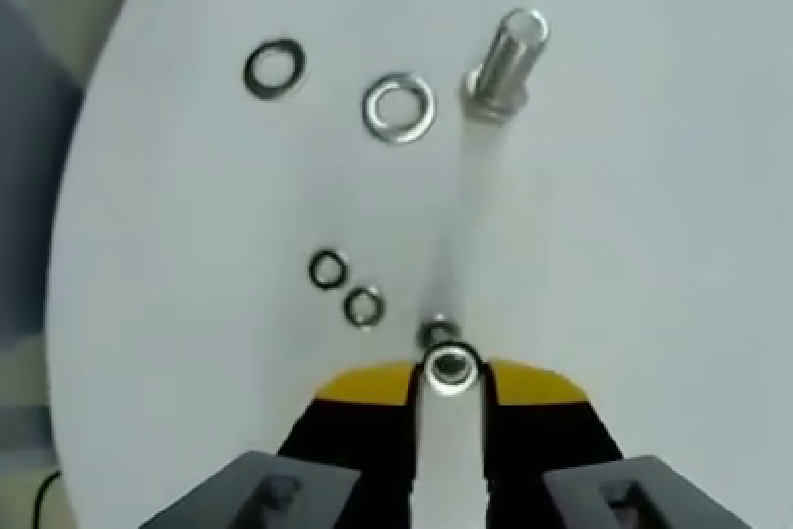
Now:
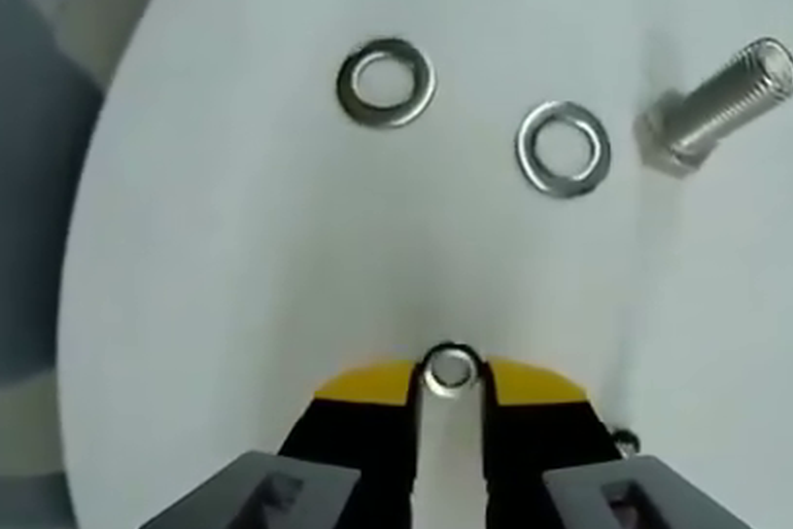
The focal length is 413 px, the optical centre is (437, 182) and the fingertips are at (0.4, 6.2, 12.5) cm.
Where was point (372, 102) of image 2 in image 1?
[268, 83]
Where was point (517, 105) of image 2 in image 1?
[365, 76]
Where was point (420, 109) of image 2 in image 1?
[299, 85]
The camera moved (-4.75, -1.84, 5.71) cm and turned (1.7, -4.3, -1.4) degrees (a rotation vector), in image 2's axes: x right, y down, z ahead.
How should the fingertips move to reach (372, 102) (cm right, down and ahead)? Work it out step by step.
In image 1: (268, 83)
Lens distortion: too large to triangulate
Depth ~ 14.5 cm
Right of the camera = (x - centre x) * depth / focal length = (372 - 437) * 14.5 / 413 = -2.3 cm
Down from the camera = (y - centre y) * depth / focal length = (102 - 182) * 14.5 / 413 = -2.8 cm
From the fingertips = (right, down, depth) - fingertips = (-2.3, -2.8, 14.5) - (0.4, 6.2, 12.5) = (-2.7, -9.0, 2.0) cm
Would the fingertips close on that exact spot? no
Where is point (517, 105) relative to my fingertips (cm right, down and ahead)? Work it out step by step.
In image 1: (365, 76)
Lens distortion: small
With the camera's turn undone = (365, 76) rotated by (-1.7, 4.3, 1.4) degrees = (399, 89)
Shift in x = 399 - 517 = -118 px
Pixels from centre = 399 - 437 = -38 px
Depth = (focal length * move right - pixels from centre * move ahead) / shift = (413 * (-4.75) - (-38) * 5.71) / (-118) = (-1961.75 - (-216.98)) / (-118) = -1744.77 / (-118) = 14.8 cm
Right of the camera ~ 3.0 cm
Down from the camera ~ -2.8 cm
From the fingertips = (right, down, depth) - fingertips = (3.0, -2.8, 14.8) - (0.4, 6.2, 12.5) = (2.6, -9.0, 2.3) cm
Would the fingertips close on that exact spot? no
